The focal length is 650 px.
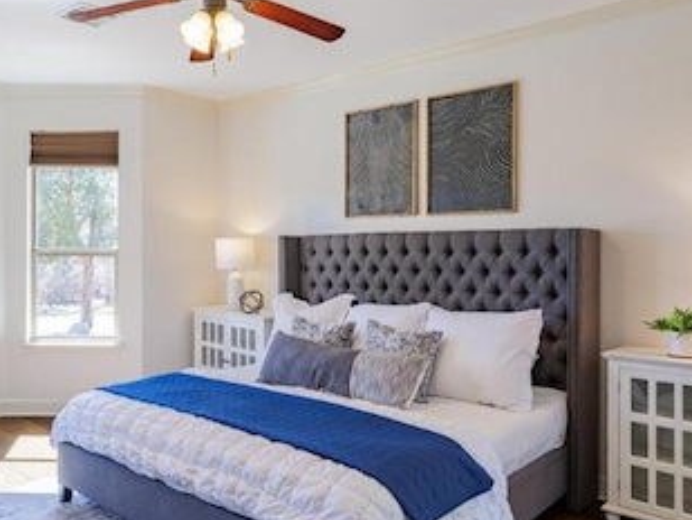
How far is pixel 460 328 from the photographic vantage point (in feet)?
12.0

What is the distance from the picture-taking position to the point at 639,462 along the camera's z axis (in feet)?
11.3

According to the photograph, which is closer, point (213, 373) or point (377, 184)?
point (213, 373)

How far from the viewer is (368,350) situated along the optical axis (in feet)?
11.6

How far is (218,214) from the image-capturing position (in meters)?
5.66

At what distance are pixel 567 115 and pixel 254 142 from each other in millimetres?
2529

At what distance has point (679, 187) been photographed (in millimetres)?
3657

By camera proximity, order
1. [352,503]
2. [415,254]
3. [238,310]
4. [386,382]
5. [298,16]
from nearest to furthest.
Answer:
[352,503]
[298,16]
[386,382]
[415,254]
[238,310]

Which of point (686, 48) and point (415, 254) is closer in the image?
point (686, 48)

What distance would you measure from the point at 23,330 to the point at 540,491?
394 centimetres

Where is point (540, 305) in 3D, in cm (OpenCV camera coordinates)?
(106, 26, 385)

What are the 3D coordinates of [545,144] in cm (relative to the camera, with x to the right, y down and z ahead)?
(114, -68, 406)

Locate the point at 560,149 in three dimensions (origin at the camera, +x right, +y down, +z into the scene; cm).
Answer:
(121, -64, 401)

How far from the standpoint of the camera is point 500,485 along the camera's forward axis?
9.36ft

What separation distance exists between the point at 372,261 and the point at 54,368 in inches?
107

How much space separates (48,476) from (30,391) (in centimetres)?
148

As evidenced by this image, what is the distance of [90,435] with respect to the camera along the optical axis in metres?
3.09

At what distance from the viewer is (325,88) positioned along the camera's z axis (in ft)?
16.4

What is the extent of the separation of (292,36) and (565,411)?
266 centimetres

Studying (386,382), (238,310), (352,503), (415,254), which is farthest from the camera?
(238,310)

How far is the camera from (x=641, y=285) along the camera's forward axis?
12.4 feet

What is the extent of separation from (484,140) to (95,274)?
10.4 feet

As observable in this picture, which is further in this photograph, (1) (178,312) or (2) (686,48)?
(1) (178,312)
